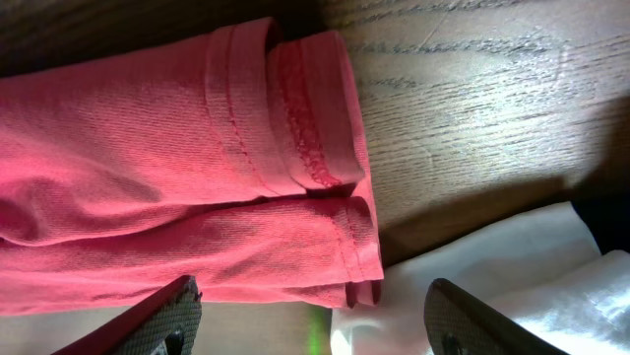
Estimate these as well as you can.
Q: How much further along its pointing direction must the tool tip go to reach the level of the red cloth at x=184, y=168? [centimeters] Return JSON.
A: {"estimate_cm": 1.1}
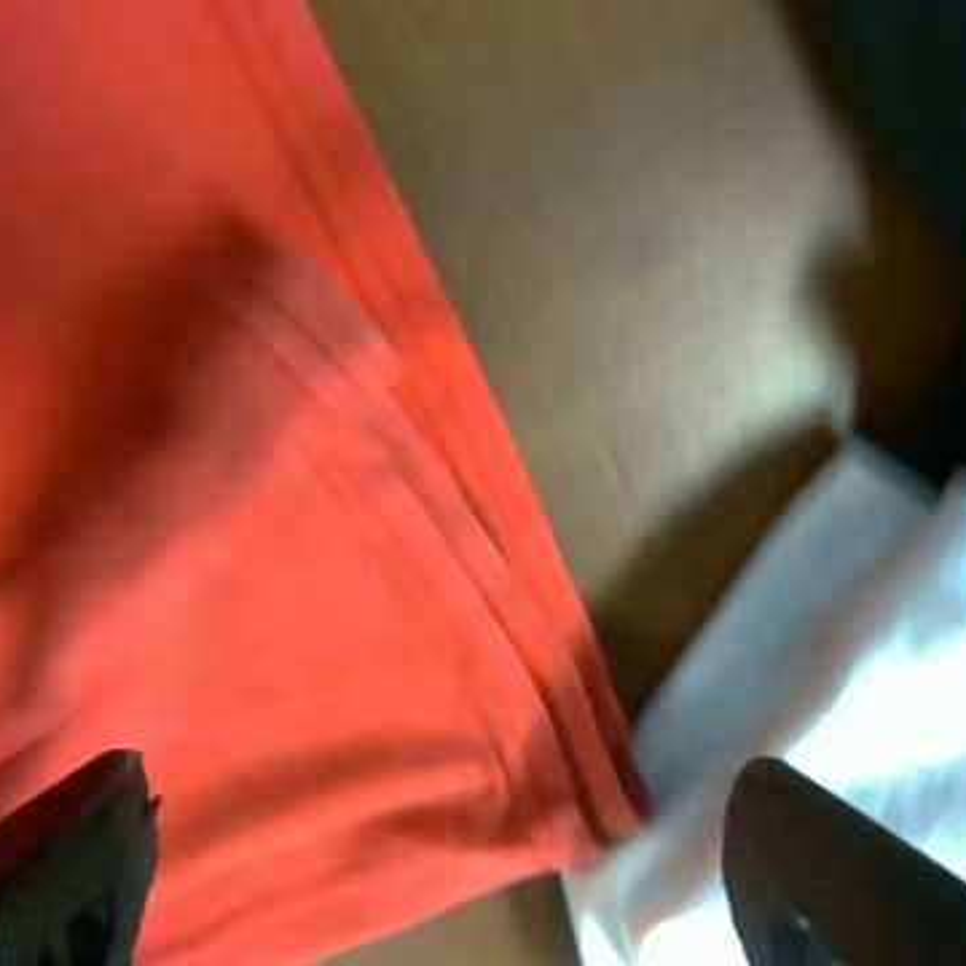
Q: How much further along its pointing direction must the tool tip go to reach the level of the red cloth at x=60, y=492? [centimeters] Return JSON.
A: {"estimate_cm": 9.3}
